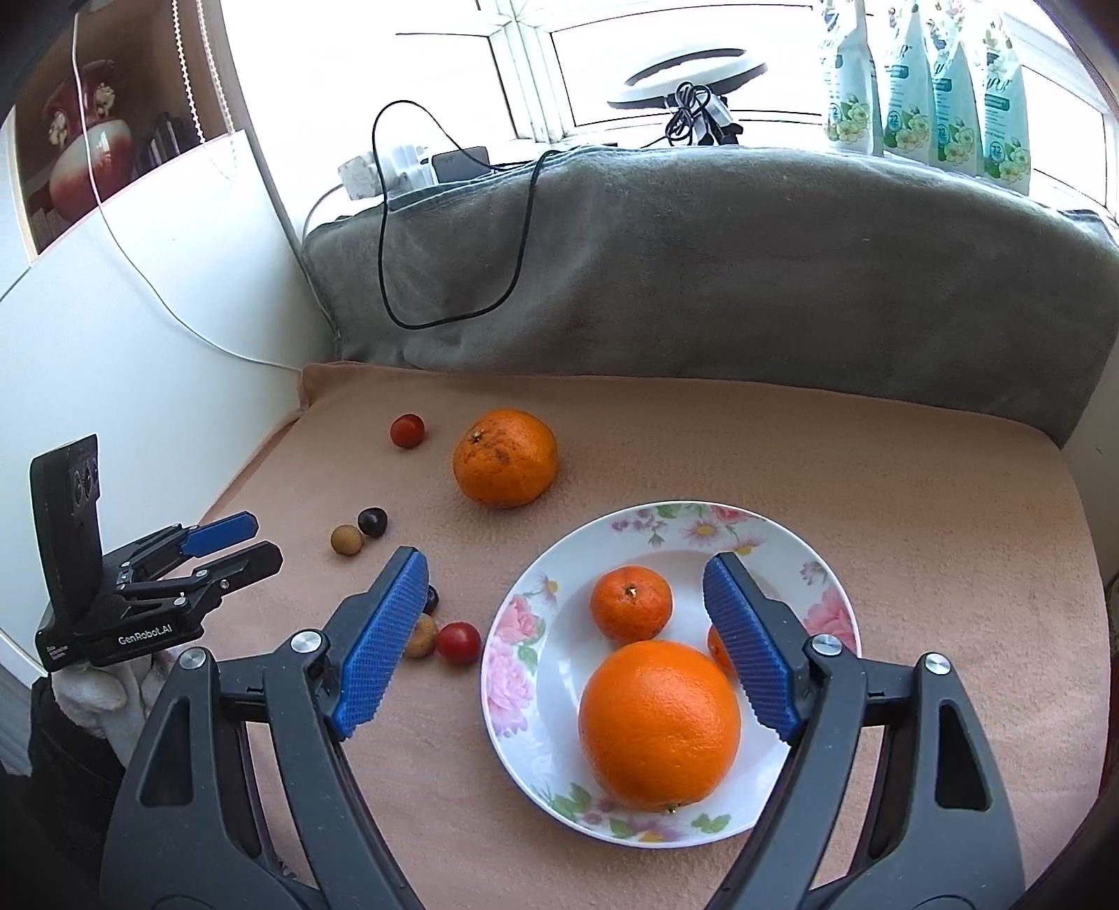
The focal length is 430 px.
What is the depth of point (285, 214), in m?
0.404
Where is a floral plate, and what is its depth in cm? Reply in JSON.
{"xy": [770, 540], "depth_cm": 20.4}
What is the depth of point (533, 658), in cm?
19.8
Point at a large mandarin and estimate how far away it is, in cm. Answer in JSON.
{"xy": [505, 457], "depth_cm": 27.3}
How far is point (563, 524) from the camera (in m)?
0.282
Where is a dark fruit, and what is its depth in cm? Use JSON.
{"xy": [373, 522], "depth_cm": 30.7}
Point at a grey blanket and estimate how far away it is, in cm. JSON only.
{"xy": [700, 267], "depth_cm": 25.7}
